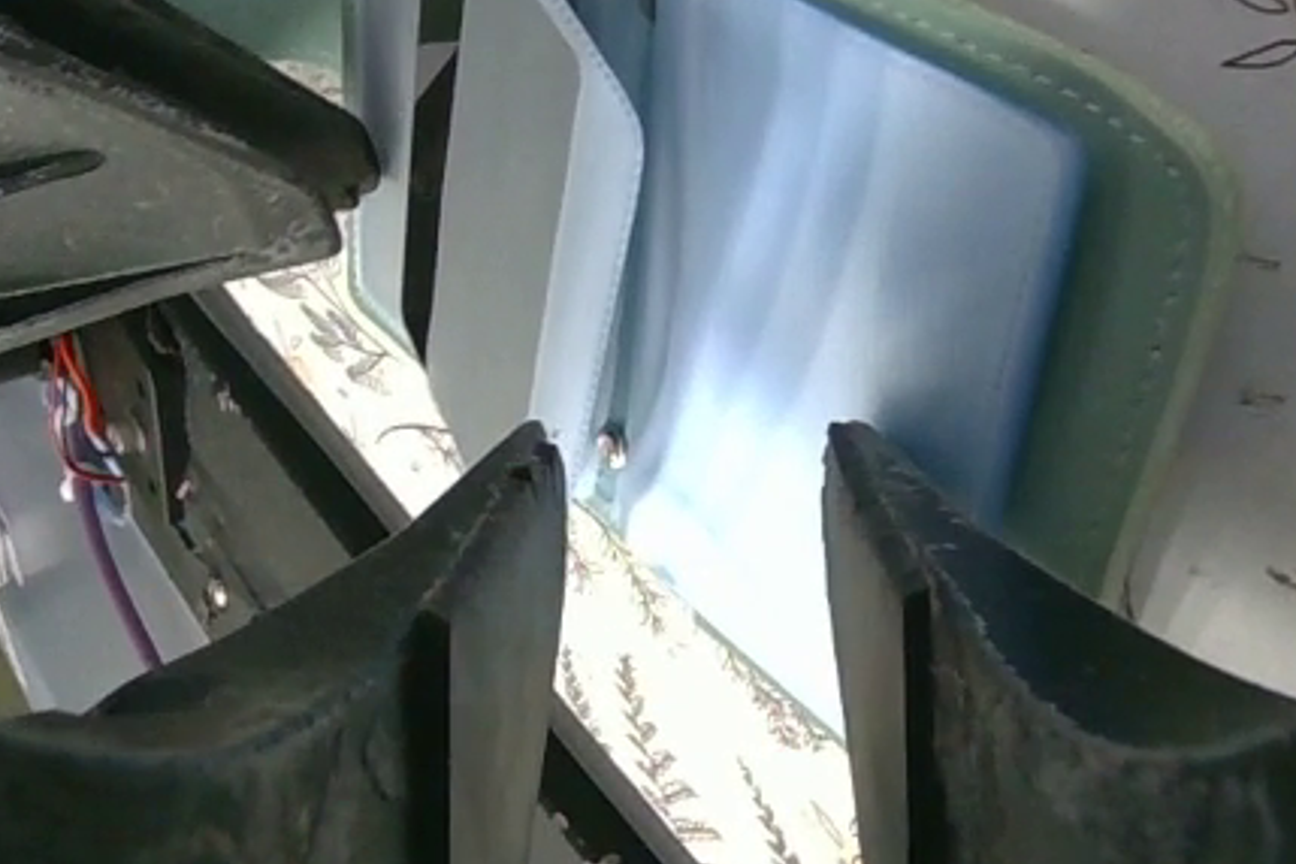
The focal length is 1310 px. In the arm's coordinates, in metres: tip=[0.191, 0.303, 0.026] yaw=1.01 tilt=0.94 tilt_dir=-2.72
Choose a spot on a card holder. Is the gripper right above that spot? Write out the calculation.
Card holder: at (542, 179)
Where the gripper would land: (775, 407)
Gap right in the picture ≈ -0.032 m
Gap up in the picture ≈ 0.023 m
Picture right, in the arm's axes = (cos(yaw), sin(yaw)) = (cos(1.01), sin(1.01)) = (0.532, 0.847)
Picture up, in the arm's axes = (-sin(yaw), cos(yaw)) = (-0.847, 0.532)
Move = gap right × picture right + gap up × picture up = -0.032 × (0.532, 0.847) + 0.023 × (-0.847, 0.532) = (-0.037, -0.015) m
Target = tip + move = (0.191, 0.303) + (-0.037, -0.015) = (0.154, 0.288) m
Distance to move = √((-0.037)² + (-0.015)²) = 0.040 m
Lined up (within 0.02 m)? 0.040 ≥ 0.02, so no
